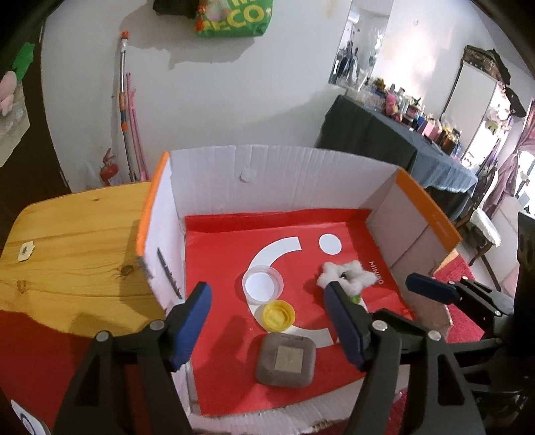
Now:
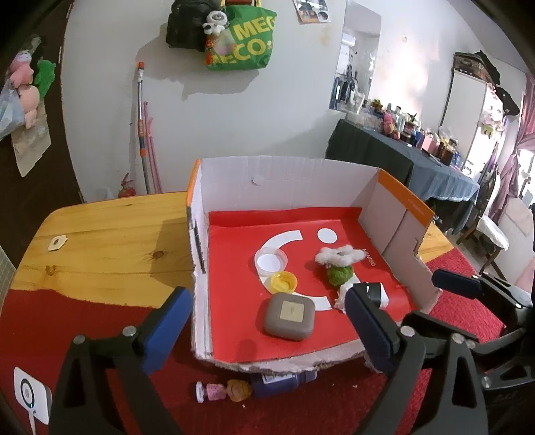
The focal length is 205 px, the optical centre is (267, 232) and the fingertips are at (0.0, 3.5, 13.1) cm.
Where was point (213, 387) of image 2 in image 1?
out of view
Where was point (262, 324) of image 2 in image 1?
[253, 372]
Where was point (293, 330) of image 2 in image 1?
[289, 381]
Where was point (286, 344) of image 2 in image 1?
[281, 393]
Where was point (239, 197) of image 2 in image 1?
[225, 197]
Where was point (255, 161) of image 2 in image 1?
[246, 153]
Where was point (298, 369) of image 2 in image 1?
[294, 431]
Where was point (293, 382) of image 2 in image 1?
out of view
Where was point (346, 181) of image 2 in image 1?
[358, 180]
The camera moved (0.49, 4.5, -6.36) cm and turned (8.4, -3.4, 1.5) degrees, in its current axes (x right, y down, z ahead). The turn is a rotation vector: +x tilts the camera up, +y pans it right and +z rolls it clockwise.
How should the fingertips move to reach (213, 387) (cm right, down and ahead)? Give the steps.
Match in image 1: out of view, so can't triangulate
Depth ~ 13.5 cm
Right of the camera ~ -4.7 cm
Down from the camera ~ 13.4 cm
Offset = (right, down, depth) - fingertips = (-4.7, 13.4, 13.5) - (0.0, 3.5, 13.1) = (-4.7, 9.9, 0.4) cm
Is that point where the fingertips would close? no
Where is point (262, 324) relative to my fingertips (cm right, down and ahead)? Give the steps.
Match in image 1: (253, 372)
Lens distortion: too large to triangulate
Depth ~ 19.5 cm
Right of the camera ~ -0.5 cm
Down from the camera ~ 9.5 cm
Offset = (right, down, depth) - fingertips = (-0.5, 9.5, 19.5) - (0.0, 3.5, 13.1) = (-0.5, 6.0, 6.4) cm
Is that point where the fingertips would close? no
